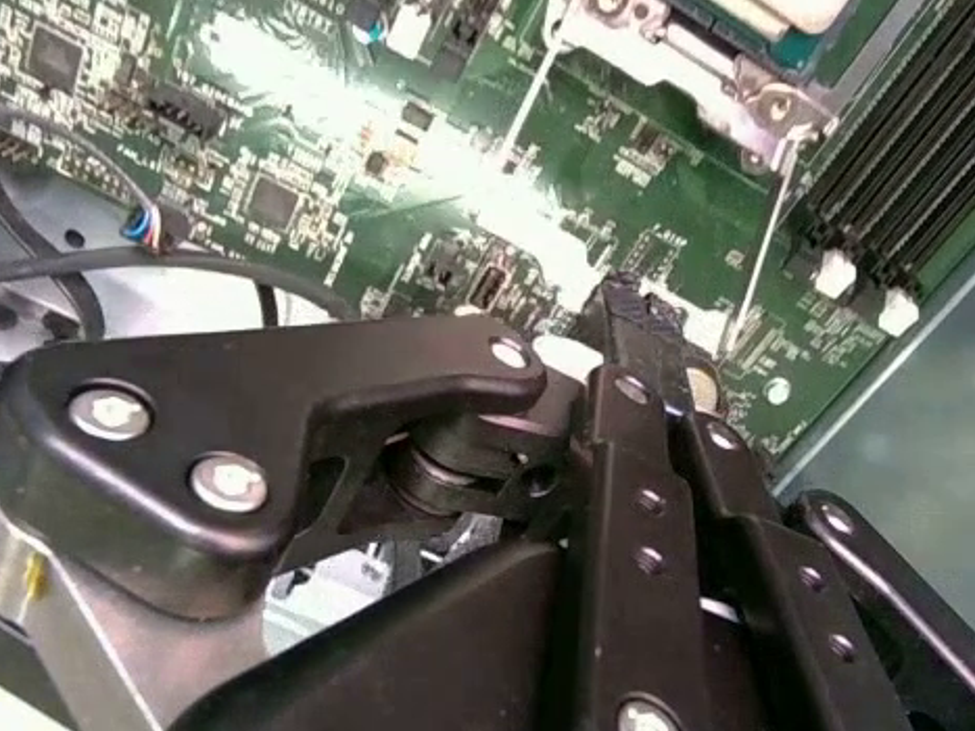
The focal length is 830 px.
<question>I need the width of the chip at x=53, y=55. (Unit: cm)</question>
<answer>1.3cm</answer>
